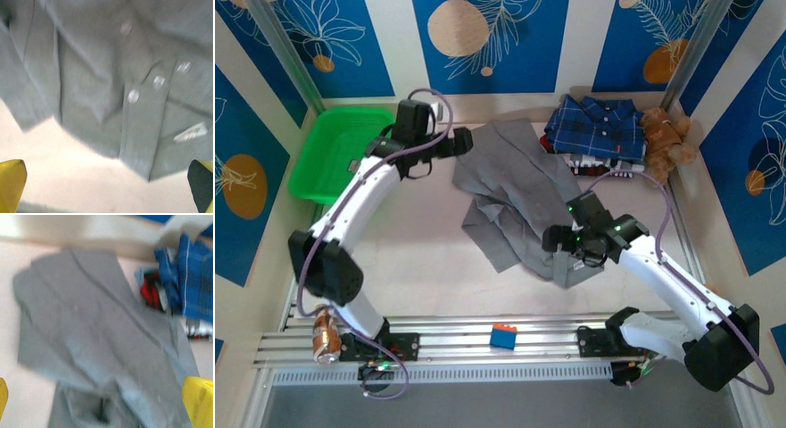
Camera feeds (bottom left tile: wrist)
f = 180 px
The lateral shift required before the jaws line up with the grey shirt seen at (95, 348) is 0.6 centimetres right.
Only counting the approach direction, the grey shirt seen at (95, 348) is forward of the fingertip plane by 25.6 centimetres.
